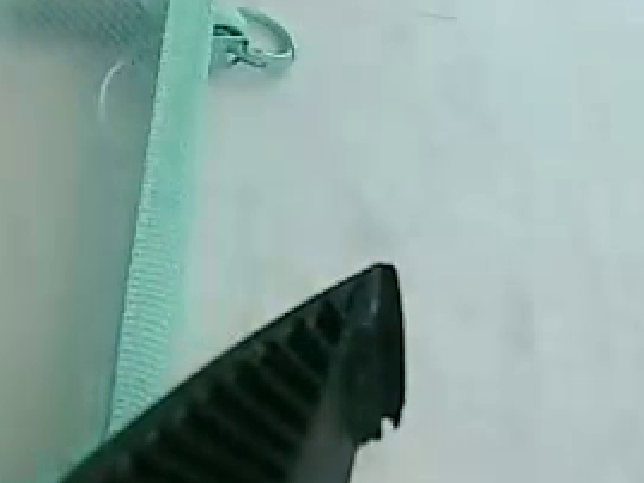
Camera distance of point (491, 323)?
10 inches.

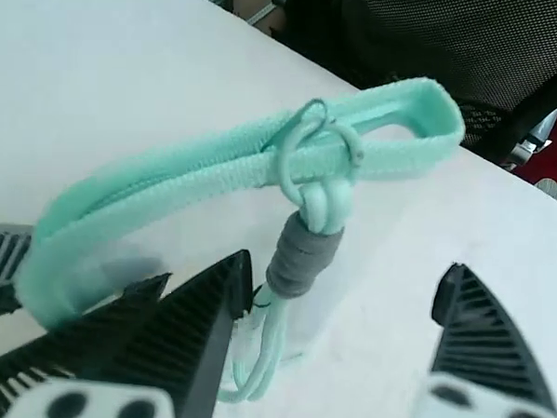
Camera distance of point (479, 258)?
15 inches.

